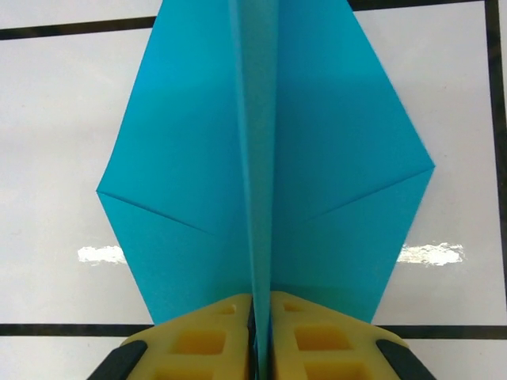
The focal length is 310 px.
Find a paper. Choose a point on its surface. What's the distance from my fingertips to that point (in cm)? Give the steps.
Where the fingertips would meet: pixel (260, 308), depth ≈ 9.3 cm
Paper: pixel (270, 150), depth ≈ 9.1 cm
Ahead = object depth - fingertip depth = 9.1 - 9.3 = -0.2 cm
Right of the fingertips ≈ 0.3 cm
Down from the fingertips ≈ -4.7 cm
Total distance = √(ahead² + right² + down²) = √((-0.2)² + 0.3² + (-4.7)²) = 4.7 cm
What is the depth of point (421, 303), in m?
0.091
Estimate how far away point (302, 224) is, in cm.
8.9
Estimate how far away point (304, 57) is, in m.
0.087
